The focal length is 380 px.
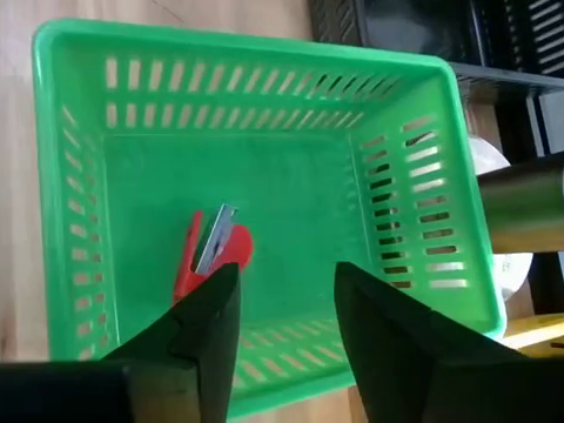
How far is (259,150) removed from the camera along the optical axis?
17.8 centimetres

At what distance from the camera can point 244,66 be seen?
0.435 ft

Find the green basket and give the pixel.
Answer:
(61,212)

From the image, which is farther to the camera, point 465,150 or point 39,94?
point 465,150

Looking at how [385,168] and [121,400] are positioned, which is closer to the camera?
[121,400]

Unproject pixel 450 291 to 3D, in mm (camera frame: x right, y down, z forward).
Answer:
(67, 32, 156)

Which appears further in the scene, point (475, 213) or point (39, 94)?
point (475, 213)

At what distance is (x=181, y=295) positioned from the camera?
0.453 feet

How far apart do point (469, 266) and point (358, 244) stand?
5.3cm

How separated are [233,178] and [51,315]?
0.10 m

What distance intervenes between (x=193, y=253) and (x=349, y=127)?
0.10 metres

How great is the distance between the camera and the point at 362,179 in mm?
193

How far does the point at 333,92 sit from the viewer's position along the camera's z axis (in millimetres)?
160

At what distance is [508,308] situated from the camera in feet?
0.73

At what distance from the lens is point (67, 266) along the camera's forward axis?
0.303 ft

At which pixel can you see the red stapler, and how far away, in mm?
[208,254], 145 mm

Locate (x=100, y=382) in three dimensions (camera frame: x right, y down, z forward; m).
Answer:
(-0.017, 0.016, 0.034)

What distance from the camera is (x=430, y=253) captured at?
0.17m

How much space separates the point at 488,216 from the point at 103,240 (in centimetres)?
16.0
